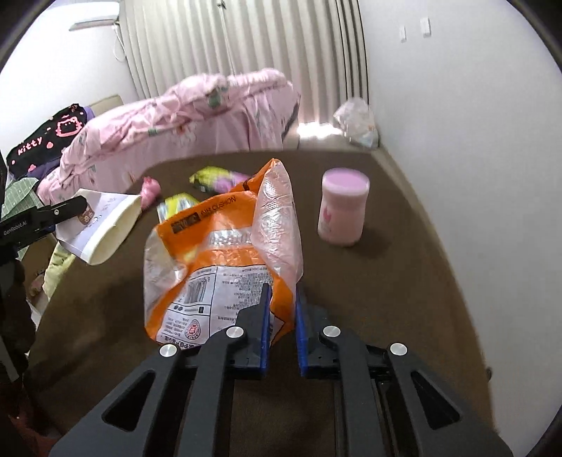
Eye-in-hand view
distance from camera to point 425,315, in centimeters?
15.8 cm
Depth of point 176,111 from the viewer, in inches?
19.9 in
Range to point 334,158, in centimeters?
42.0 cm
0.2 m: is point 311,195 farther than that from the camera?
Yes
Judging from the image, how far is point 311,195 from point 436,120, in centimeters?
86.4 cm
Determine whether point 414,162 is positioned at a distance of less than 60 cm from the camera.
No
